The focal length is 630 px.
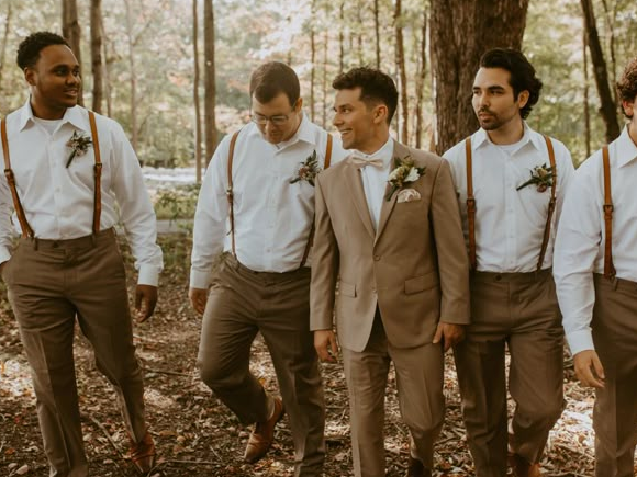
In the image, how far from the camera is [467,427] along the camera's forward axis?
338cm

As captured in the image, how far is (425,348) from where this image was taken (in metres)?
3.15

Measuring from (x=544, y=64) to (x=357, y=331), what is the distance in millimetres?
17365

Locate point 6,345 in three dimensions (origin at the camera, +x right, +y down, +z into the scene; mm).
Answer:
(-3151, 1087, 6412)

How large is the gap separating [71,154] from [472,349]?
244 centimetres

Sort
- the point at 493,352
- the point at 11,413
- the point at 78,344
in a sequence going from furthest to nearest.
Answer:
1. the point at 78,344
2. the point at 11,413
3. the point at 493,352

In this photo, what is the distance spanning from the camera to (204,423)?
191 inches

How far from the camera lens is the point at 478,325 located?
3.27 metres

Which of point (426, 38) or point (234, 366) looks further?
point (426, 38)

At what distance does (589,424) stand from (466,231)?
2229mm

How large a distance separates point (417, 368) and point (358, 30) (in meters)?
13.7

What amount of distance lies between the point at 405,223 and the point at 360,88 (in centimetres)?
73

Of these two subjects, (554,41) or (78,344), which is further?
(554,41)

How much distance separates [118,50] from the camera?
131ft

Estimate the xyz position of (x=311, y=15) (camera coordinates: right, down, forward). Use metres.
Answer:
(-0.18, -5.87, 16.61)

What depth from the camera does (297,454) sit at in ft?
12.2

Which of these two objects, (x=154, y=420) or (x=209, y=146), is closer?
(x=154, y=420)

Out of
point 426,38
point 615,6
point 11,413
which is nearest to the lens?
point 11,413

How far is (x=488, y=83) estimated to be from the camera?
126 inches

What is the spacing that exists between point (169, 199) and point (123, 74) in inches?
1225

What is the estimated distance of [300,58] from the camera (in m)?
22.8

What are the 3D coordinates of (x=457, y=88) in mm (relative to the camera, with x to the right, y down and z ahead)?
(1131, -1223, 5088)

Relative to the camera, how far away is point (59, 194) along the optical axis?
3496 millimetres
